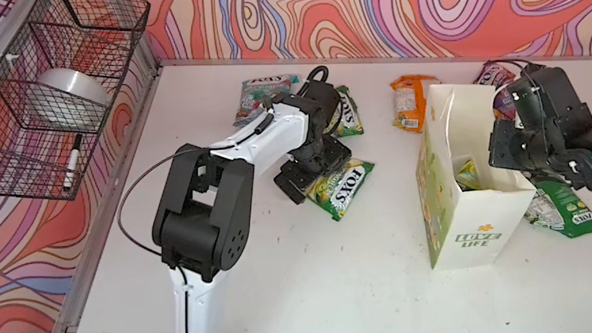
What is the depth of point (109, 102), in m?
0.729
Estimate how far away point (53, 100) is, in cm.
71.3
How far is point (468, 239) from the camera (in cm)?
80.5
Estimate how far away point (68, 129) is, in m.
0.766
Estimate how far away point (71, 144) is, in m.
0.769
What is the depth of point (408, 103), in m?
1.096
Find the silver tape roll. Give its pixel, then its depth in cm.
(68, 88), 75.4 cm
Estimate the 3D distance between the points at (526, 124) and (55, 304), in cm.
86.4
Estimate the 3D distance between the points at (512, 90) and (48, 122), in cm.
68.2
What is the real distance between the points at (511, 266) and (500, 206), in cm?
23.1
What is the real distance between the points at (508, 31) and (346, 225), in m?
0.632
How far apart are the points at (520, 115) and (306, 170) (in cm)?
41.3
